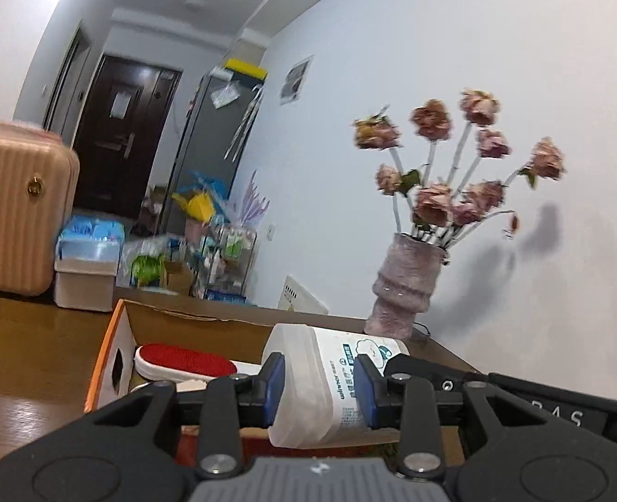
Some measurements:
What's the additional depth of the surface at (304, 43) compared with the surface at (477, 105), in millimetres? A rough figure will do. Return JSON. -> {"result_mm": 1770}
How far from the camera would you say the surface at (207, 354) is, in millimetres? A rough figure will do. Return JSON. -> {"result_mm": 415}
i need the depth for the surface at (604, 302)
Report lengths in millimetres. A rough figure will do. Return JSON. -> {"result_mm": 497}
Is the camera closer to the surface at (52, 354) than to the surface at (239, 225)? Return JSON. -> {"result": true}
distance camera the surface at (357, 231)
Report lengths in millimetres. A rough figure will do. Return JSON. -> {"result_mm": 1310}
